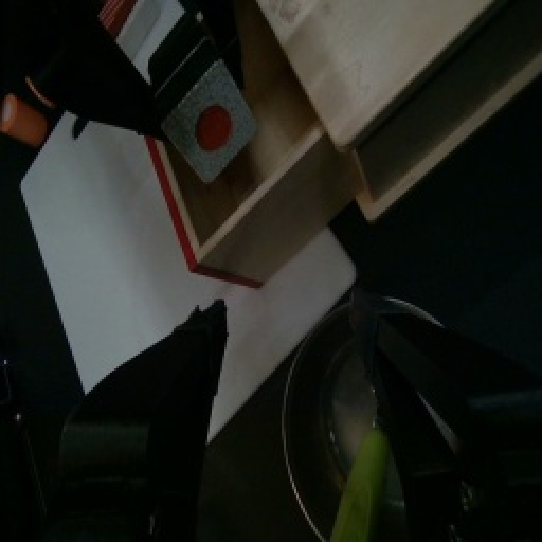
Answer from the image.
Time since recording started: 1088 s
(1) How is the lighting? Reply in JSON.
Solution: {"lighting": "dim"}
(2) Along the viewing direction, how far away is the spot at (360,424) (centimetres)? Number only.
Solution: 21.8
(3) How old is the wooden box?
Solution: I can't tell the wooden box's age from a photo.
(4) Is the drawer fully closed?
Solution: No, the drawer is pulled open.
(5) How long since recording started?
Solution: 1088 s
